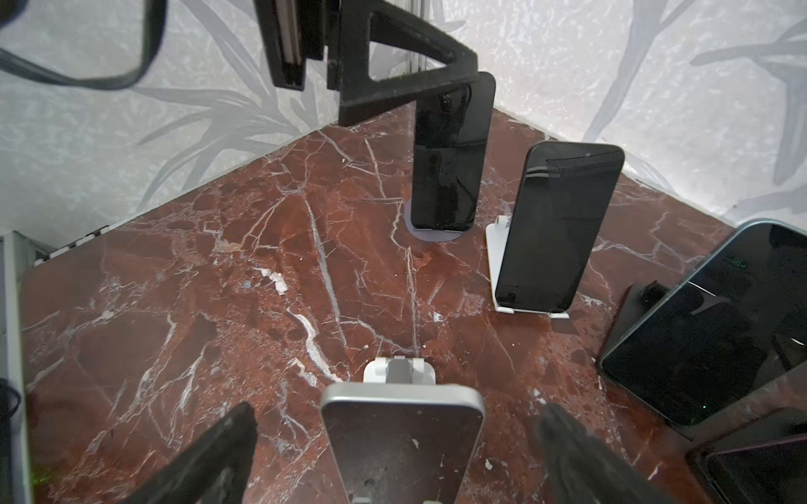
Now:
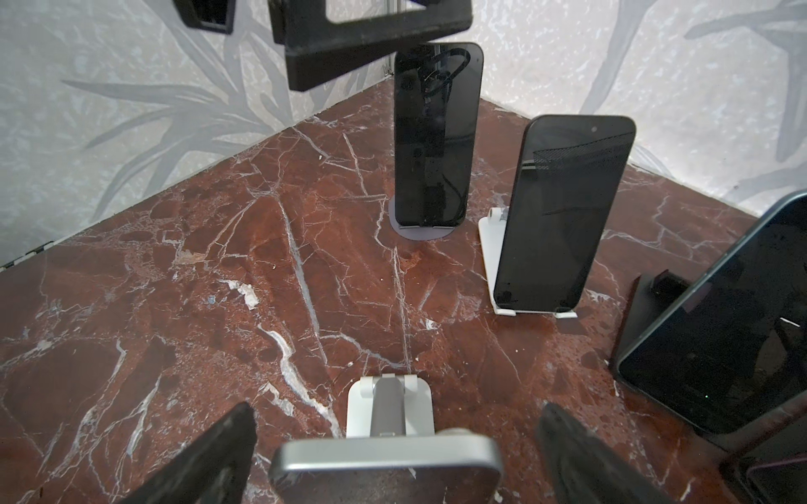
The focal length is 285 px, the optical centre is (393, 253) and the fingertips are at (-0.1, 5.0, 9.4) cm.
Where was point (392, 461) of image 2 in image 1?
[406, 399]
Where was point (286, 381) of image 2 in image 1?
[311, 357]
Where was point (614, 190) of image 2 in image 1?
[606, 207]
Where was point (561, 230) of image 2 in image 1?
[556, 239]
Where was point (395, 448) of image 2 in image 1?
[406, 391]
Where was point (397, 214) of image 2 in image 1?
[412, 217]
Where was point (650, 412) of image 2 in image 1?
[628, 405]
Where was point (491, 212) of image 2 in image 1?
[497, 219]
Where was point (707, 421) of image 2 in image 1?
[677, 414]
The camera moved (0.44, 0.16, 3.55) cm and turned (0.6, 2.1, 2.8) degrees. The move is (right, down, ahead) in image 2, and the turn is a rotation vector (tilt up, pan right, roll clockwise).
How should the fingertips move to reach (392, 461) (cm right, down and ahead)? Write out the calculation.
In image 1: (406, 399)
Lens distortion: small
With the camera's turn undone = (406, 399) rotated by (-0.6, -2.1, -2.8) degrees = (403, 402)
Disparity in y = 402 - 461 = -59 px
Pixels from centre = 402 - 253 = 149 px
Depth = (focal length * move down - pixels from centre * move ahead) / disparity = (285 * 0.16 - 149 * 3.55) / (-59) = (45.6 - 528.95) / (-59) = -483.35 / (-59) = 8.2 cm
Right of the camera ≈ 0.0 cm
Down from the camera ≈ 5.6 cm
Offset = (right, down, depth) - fingertips = (0.0, 5.6, 8.2) - (-0.1, 5.0, 9.4) = (0.1, 0.6, -1.2) cm
Between the fingers? yes
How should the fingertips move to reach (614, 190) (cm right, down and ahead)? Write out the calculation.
In image 1: (606, 207)
Lens distortion: small
With the camera's turn undone = (606, 207) rotated by (-0.6, -2.1, -2.8) degrees = (587, 201)
Disparity in x = 587 - 614 = -27 px
Pixels from centre = 587 - 393 = 194 px
Depth = (focal length * move right - pixels from centre * move ahead) / disparity = (285 * 0.44 - 194 * 3.55) / (-27) = (125.4 - 688.7) / (-27) = -563.3 / (-27) = 20.9 cm
Right of the camera ≈ 16.3 cm
Down from the camera ≈ -4.4 cm
Offset = (right, down, depth) - fingertips = (16.3, -4.4, 20.9) - (-0.1, 5.0, 9.4) = (16.4, -9.4, 11.5) cm
Between the fingers? no
